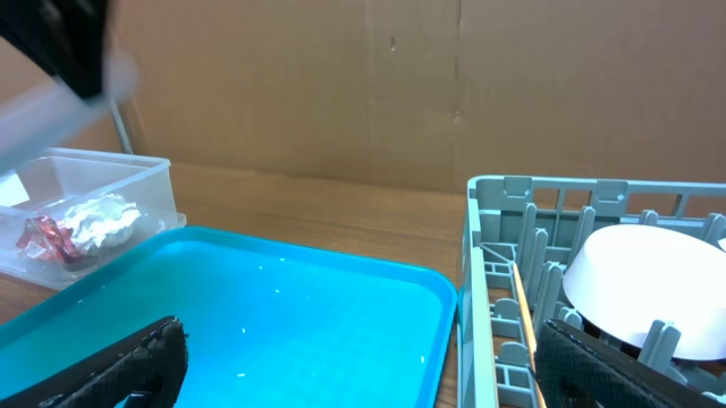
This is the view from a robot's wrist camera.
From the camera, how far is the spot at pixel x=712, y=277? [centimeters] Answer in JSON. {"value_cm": 25.2}
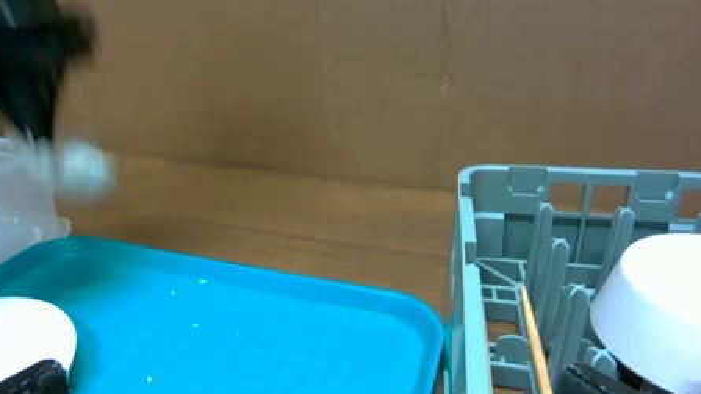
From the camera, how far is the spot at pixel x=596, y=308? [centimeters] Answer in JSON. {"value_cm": 33.1}
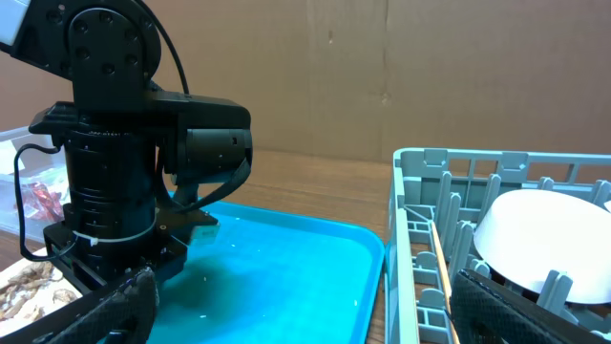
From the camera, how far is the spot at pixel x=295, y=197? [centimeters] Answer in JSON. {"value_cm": 52.5}
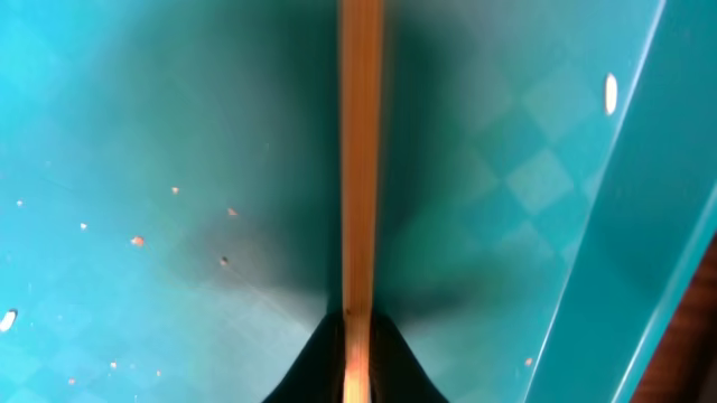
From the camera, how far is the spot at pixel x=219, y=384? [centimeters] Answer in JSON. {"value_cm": 10.6}
